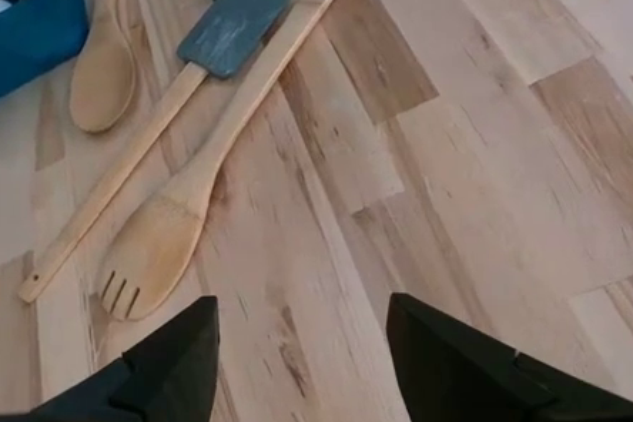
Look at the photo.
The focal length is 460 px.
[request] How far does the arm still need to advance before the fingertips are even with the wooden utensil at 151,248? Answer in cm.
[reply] 18.5 cm
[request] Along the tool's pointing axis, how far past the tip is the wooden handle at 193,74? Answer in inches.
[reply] 10.8 in
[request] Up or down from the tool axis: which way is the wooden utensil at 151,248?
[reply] Down
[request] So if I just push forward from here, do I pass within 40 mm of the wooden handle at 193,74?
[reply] No
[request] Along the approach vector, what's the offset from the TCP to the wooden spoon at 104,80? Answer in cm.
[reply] 31.0 cm
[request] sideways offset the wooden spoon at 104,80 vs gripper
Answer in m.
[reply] 0.148 m left
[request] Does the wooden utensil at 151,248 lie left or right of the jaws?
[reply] Left
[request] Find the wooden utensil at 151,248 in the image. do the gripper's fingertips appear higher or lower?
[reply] Lower
